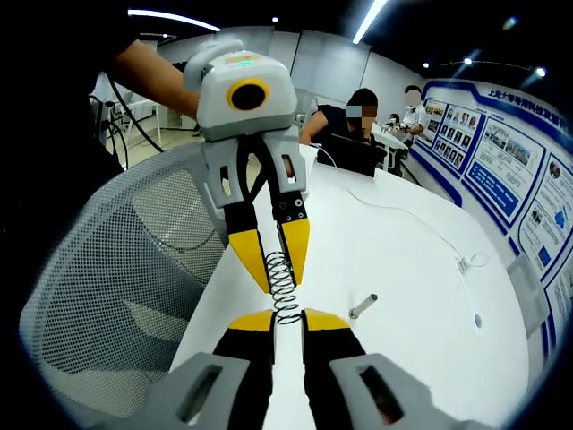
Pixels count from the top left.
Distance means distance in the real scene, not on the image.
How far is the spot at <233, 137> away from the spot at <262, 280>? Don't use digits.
twelve centimetres
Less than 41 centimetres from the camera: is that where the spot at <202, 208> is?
yes
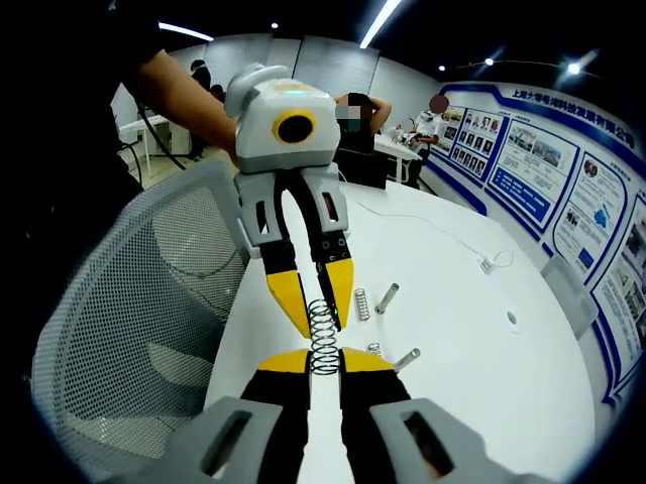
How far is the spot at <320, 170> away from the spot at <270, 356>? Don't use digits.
twenty-one centimetres
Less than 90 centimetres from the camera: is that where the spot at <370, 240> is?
yes
